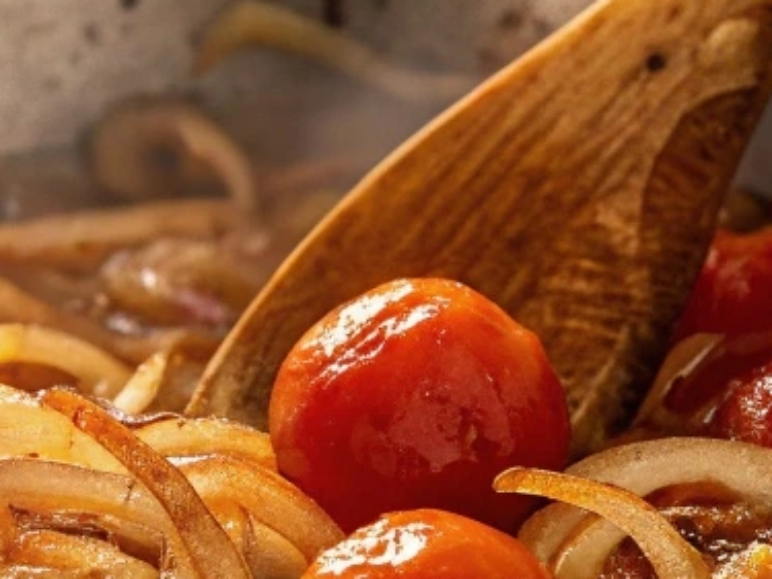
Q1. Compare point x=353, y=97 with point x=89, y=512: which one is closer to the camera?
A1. point x=89, y=512

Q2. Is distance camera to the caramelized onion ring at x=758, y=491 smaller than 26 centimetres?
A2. no

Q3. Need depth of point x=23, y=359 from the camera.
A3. 45.0 centimetres

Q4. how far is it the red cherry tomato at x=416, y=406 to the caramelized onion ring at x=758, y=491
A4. 3.8 centimetres

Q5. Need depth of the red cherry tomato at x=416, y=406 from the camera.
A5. 40.5 centimetres

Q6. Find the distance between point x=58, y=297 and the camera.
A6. 48.2 centimetres

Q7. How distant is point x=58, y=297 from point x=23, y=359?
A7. 3.2 centimetres

